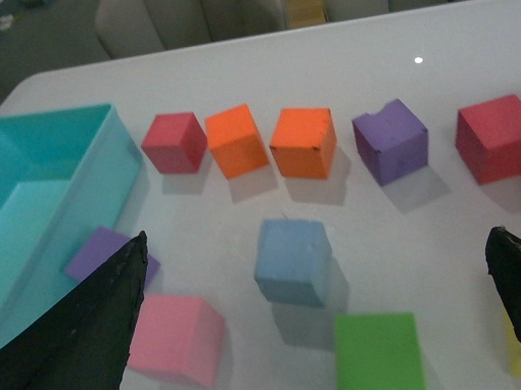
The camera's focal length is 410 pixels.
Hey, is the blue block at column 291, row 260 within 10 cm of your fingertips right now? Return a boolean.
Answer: False
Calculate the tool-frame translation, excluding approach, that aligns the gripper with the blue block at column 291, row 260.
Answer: 1.4 cm to the right / 19.7 cm down
